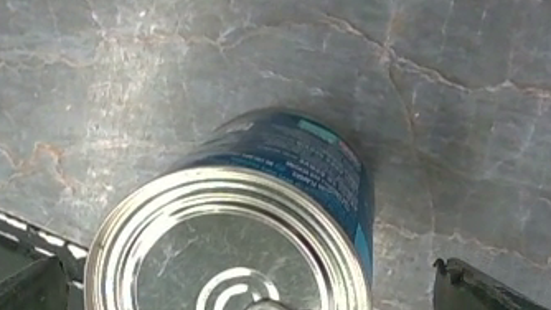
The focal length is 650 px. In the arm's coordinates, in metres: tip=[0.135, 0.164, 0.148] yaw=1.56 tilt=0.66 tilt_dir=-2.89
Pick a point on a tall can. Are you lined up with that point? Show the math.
Tall can: pixel (231, 269)
Going straight down, the gripper lands at: (271, 240)
Gap right in the picture ~ -0.012 m
Gap up in the picture ~ -0.010 m
Picture right, in the arm's axes = (cos(yaw), sin(yaw)) = (cos(1.56), sin(1.56)) = (0.011, 1.000)
Picture up, in the arm's axes = (-sin(yaw), cos(yaw)) = (-1.000, 0.011)
Move = gap right * picture right + gap up * picture up = -0.012 * (0.011, 1.000) + (-0.010) * (-1.000, 0.011) = (0.010, -0.012) m
New position = tip + move = (0.135, 0.164) + (0.010, -0.012) = (0.145, 0.152) m
Length of the move = sqrt(0.010**2 + (-0.012)**2) = 0.016 m
Lined up (within 0.02 m)? 0.016 < 0.02, so yes
